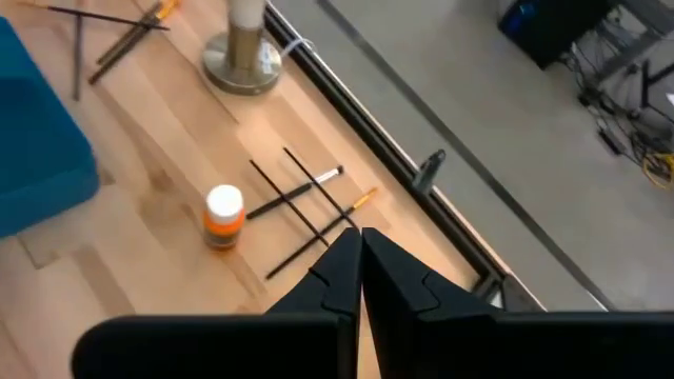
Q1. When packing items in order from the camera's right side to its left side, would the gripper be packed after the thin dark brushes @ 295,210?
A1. no

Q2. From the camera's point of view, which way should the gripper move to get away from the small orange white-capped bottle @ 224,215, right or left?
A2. right

